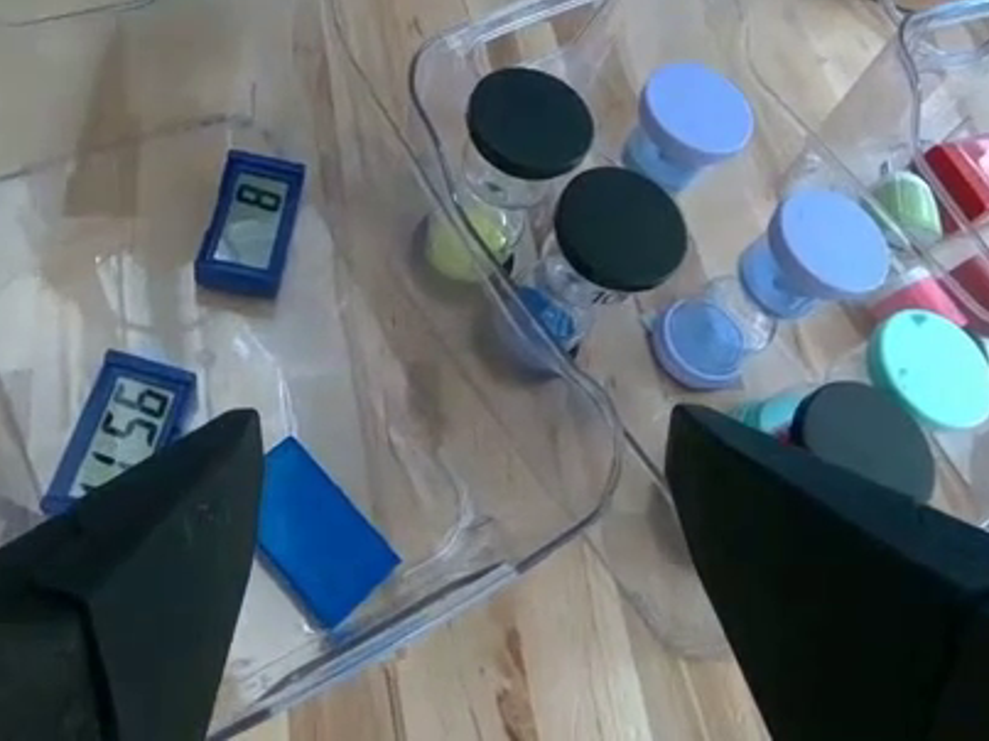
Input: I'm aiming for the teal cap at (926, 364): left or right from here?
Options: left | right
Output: right
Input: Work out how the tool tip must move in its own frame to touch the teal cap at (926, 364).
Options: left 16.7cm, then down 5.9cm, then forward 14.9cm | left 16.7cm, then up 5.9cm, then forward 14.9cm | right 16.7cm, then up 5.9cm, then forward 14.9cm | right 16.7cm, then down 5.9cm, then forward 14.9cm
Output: right 16.7cm, then down 5.9cm, then forward 14.9cm
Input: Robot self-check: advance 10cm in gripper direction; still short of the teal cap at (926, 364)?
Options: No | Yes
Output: Yes
